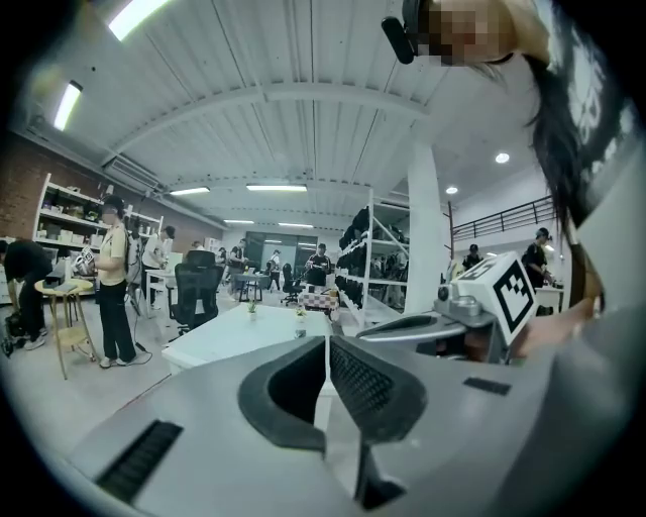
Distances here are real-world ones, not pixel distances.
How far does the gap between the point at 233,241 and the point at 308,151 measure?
159.42 inches

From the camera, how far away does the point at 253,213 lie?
4.504 meters

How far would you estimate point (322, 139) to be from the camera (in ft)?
6.174

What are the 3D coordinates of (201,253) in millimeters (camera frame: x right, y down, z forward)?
(-1264, -61, 1308)

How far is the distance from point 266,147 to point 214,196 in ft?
9.514

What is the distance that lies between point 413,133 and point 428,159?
0.415m

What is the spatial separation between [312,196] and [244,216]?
7.862ft

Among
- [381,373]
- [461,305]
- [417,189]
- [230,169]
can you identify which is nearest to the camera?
[381,373]

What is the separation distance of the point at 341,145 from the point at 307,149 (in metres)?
0.555

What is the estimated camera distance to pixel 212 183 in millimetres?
2906

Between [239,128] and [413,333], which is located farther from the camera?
[239,128]

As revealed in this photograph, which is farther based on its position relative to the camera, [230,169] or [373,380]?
[230,169]

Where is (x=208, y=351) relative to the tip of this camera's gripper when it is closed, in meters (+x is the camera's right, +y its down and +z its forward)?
(-0.428, 0.279, 0.310)

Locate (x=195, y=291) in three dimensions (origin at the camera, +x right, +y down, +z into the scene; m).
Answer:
(-1.377, 0.335, 1.315)

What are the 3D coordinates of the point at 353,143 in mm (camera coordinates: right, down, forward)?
(427, -1714, 1904)

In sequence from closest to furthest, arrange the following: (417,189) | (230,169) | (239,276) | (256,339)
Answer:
(256,339) < (417,189) < (230,169) < (239,276)

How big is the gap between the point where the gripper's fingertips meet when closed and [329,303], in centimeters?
244.2

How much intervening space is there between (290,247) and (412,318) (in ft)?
15.635

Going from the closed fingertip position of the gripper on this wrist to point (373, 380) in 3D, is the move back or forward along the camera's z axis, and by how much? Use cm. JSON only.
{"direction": "back", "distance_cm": 4.1}

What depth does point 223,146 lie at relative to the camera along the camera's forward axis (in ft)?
6.345

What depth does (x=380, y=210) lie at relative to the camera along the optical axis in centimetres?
169.9

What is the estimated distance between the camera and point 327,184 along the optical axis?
9.792 ft

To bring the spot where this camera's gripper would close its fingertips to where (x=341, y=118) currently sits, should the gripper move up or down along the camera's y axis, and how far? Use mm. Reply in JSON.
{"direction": "up", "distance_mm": 1813}

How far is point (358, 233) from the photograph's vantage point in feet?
7.352

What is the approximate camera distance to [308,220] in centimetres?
463.2

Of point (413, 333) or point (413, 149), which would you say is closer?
point (413, 333)

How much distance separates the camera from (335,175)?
9.033 feet
